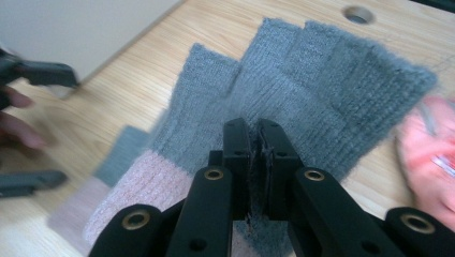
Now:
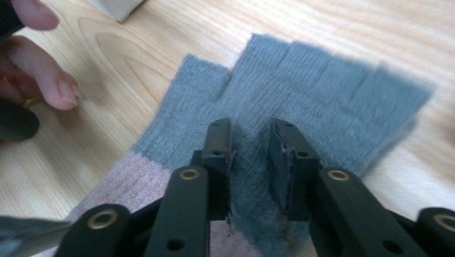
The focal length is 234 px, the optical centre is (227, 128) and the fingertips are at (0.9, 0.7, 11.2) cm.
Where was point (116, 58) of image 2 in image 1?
[59, 122]
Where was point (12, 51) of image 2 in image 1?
[1, 121]
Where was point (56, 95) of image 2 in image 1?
[33, 140]
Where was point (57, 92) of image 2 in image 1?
[33, 138]
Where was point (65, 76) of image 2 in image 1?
[35, 132]
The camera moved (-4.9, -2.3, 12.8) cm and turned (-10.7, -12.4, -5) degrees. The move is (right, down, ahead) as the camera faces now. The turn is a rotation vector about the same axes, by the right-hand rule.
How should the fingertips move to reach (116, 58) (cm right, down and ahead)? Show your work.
Same point in image 1: (59, 122)
Lens distortion: small, but there's too little parallax to triangulate reliably
Depth ≈ 17.2 cm
Right of the camera = (x - centre x) * depth / focal length = (116 - 227) * 17.2 / 234 = -8.2 cm
Down from the camera = (y - centre y) * depth / focal length = (58 - 128) * 17.2 / 234 = -5.1 cm
From the fingertips = (right, down, depth) - fingertips = (-8.2, -5.1, 17.2) - (0.9, 0.7, 11.2) = (-9.1, -5.8, 6.0) cm
If I closed now, would that point be between the fingertips? no
